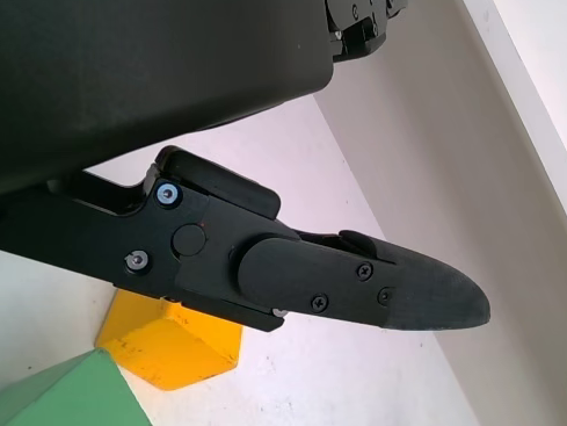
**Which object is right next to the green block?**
The yellow block is right next to the green block.

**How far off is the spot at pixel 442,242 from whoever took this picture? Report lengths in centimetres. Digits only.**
62.5

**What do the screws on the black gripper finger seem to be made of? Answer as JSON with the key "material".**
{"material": "metal"}

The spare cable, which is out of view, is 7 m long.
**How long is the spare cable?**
The spare cable is 7 m long.

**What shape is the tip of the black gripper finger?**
The tip of the finger is rounded and tapered.

